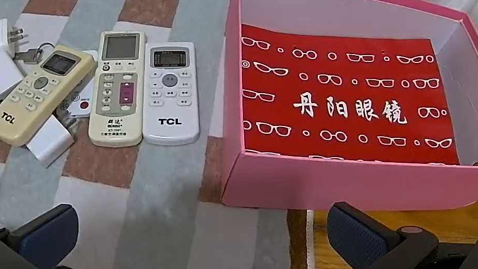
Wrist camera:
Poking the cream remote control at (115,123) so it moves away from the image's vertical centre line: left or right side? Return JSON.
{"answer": "right"}
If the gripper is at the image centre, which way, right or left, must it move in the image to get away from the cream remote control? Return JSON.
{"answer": "right"}
